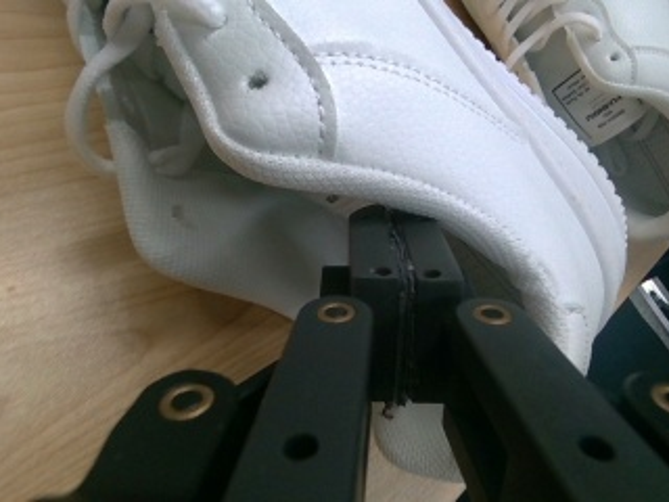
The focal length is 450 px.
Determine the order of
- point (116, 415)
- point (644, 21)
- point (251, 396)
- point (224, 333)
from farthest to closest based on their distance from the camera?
point (644, 21) > point (224, 333) > point (116, 415) > point (251, 396)

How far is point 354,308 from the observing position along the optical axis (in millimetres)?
77

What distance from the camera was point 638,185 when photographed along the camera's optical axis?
30.0 centimetres

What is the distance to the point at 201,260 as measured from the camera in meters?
0.118

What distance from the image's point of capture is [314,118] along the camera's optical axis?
0.088 meters

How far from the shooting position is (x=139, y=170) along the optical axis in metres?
0.113

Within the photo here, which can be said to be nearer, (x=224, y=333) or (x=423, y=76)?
(x=423, y=76)

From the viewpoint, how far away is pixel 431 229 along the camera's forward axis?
0.098m

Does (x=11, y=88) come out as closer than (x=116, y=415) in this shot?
No

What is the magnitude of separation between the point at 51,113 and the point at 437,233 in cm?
13.4

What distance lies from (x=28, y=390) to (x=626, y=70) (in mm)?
285

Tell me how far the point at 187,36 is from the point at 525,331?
8.3 cm

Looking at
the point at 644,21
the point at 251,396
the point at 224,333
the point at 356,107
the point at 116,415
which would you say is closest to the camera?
the point at 251,396

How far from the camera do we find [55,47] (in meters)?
0.164

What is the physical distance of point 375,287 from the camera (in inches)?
3.24

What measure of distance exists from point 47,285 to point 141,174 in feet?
0.154

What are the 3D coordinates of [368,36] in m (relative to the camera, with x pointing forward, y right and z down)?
(0.096, 0.007, -0.046)

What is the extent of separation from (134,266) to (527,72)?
0.826 ft

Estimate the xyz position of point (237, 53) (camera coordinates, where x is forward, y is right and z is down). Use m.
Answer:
(0.089, -0.019, -0.039)

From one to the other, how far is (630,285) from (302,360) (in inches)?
11.27

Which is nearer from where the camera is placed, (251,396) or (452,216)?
(251,396)

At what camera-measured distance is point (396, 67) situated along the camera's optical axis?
0.095 m

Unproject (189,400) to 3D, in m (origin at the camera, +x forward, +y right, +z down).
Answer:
(0.063, -0.020, 0.021)
